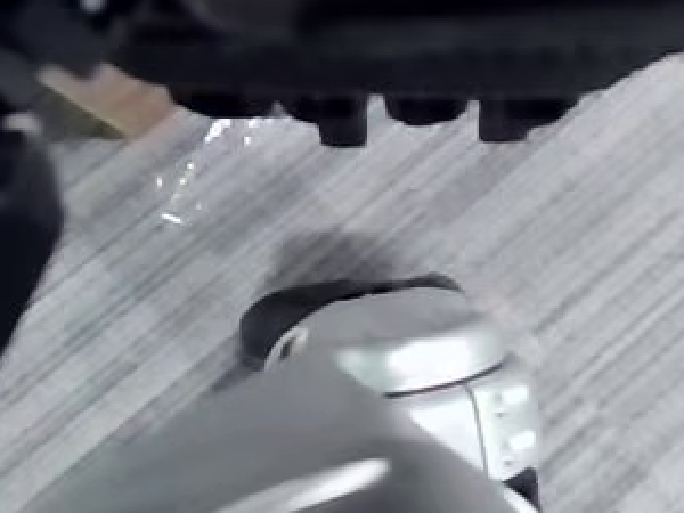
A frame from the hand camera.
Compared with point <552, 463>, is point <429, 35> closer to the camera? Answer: yes
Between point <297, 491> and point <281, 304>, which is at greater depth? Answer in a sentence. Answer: Between point <297, 491> and point <281, 304>, the object deeper in the scene is point <281, 304>.
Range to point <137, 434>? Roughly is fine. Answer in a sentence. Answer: The photo places point <137, 434> at a depth of 0.60 m.
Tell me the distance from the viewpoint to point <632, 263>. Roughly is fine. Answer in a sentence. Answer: Point <632, 263> lies at roughly 0.62 m from the camera.
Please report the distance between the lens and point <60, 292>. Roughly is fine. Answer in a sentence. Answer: The distance between the lens and point <60, 292> is 0.61 m.
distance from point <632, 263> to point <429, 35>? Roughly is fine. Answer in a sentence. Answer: The actual distance between point <632, 263> and point <429, 35> is close to 0.58 m.
